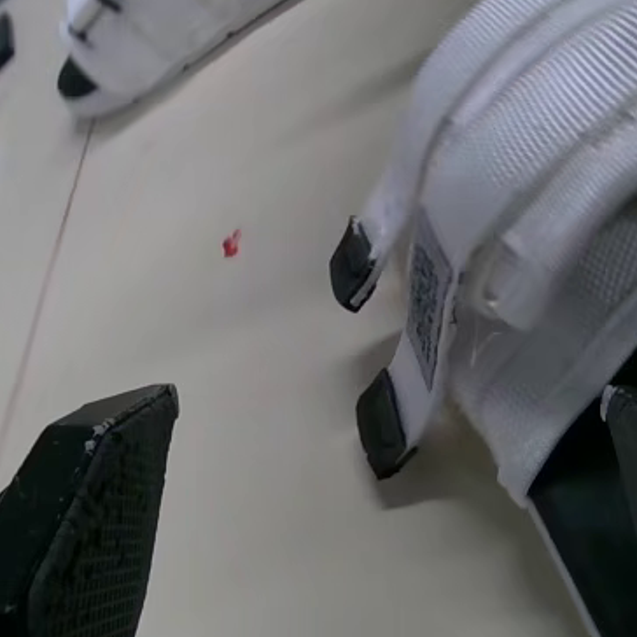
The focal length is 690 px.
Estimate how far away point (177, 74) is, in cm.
39.4
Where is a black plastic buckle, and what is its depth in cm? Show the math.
Position in the image: (378, 412)
Edges: (368, 387), (396, 472)
Apparent size = √((396 − 368)² + (472 − 387)²) = 89 px
Real size ≈ 2.2 cm
Distance from the camera = focal length × real size ÷ apparent size = 690 × 2.2 ÷ 89 = 17.1 cm
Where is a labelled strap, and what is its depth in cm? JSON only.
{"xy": [567, 100], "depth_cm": 10.8}
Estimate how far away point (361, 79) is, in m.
0.278
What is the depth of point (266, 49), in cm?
34.6
